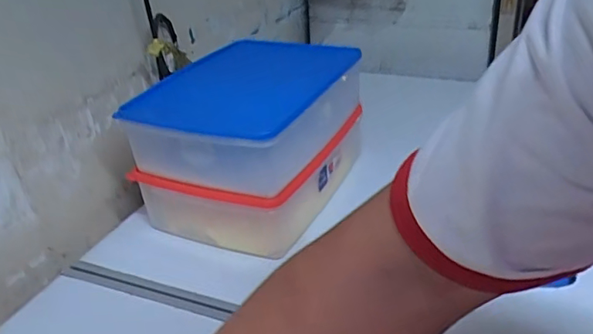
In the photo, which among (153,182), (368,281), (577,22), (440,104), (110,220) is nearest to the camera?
(577,22)

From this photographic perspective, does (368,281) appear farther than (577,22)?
Yes

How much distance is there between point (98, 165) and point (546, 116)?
30.79 inches

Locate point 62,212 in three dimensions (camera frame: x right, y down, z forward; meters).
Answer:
(-0.361, 0.070, 0.825)

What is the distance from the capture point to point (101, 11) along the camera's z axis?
83.3cm

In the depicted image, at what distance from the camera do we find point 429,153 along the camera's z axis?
282mm

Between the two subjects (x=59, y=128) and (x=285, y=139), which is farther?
(x=59, y=128)

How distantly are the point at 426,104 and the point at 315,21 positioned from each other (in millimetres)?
390

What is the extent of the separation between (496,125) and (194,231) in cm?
59.7

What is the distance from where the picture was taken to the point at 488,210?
245 mm

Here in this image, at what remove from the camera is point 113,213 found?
915mm

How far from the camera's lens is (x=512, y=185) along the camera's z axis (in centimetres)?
24.0

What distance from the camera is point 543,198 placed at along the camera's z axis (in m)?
0.24

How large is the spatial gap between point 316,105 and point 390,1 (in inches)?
31.11

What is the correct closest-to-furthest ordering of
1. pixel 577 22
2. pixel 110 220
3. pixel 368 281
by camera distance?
pixel 577 22 → pixel 368 281 → pixel 110 220

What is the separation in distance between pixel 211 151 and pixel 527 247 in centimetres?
47.2

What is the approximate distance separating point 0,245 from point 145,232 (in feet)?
0.65

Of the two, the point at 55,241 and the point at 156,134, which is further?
the point at 55,241

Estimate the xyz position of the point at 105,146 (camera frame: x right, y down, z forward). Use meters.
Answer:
(-0.317, -0.034, 0.888)

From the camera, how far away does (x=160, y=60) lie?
2.837ft

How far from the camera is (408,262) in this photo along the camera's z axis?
0.957 ft

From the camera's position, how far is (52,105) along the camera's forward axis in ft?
2.58

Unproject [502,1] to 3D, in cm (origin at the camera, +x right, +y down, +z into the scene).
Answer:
(49.3, -39.7, 128.3)
